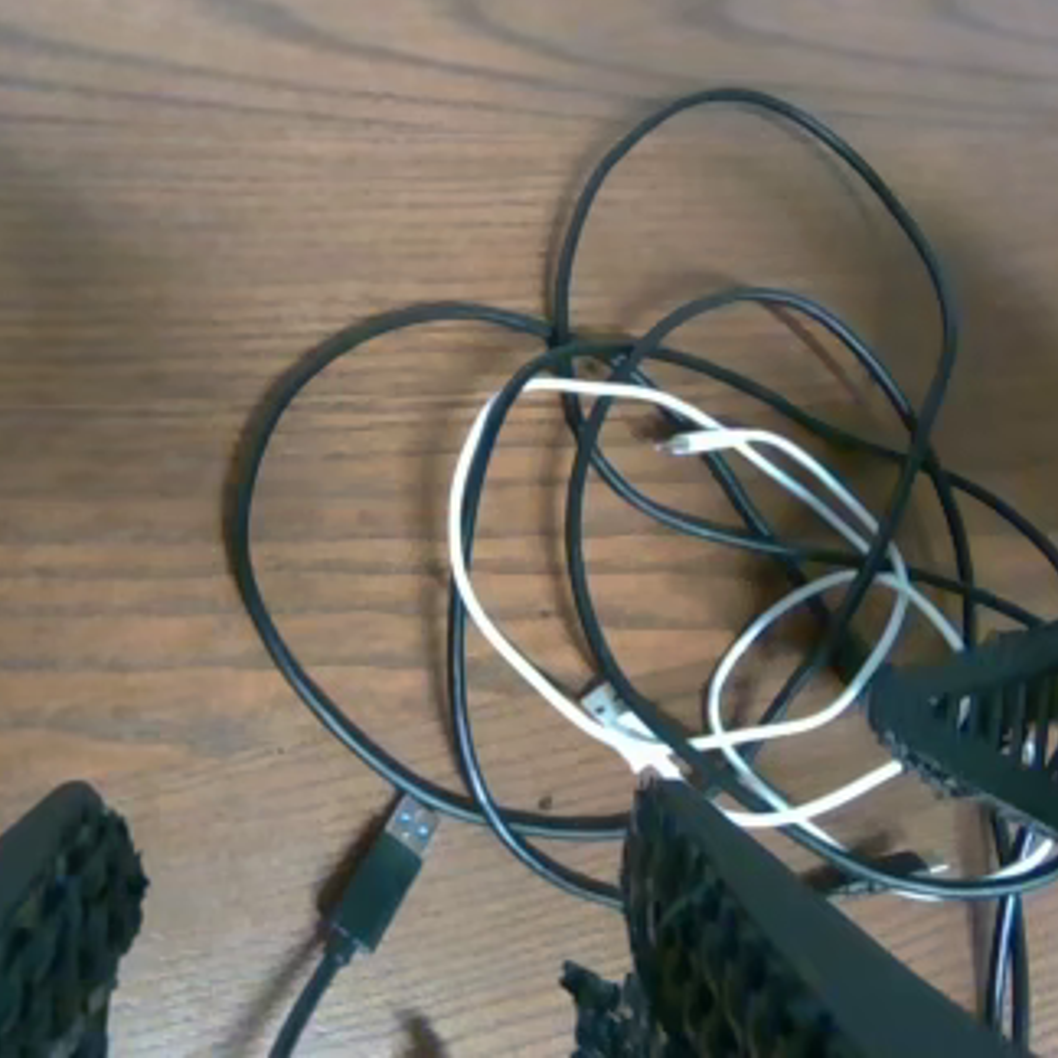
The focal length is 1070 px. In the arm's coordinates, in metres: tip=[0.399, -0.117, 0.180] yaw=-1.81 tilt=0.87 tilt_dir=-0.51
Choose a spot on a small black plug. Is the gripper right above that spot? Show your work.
Small black plug: at (377, 870)
Where the gripper would land: (143, 870)
Gap right in the image ≈ 0.057 m
Gap up in the image ≈ 0.001 m
Image right, in the arm's axes = (cos(yaw), sin(yaw)) = (cos(-1.81), sin(-1.81)) = (-0.237, -0.972)
Image up, in the arm's axes = (-sin(yaw), cos(yaw)) = (0.972, -0.237)
Move = gap right × image right + gap up × image up = 0.057 × (-0.237, -0.972) + 0.001 × (0.972, -0.237) = (-0.013, -0.056) m
Goal = tip + move = (0.399, -0.117) + (-0.013, -0.056) = (0.386, -0.173) m
Distance to move = √((-0.013)² + (-0.056)²) = 0.057 m
Lined up (within 0.02 m)? 0.057 ≥ 0.02, so no
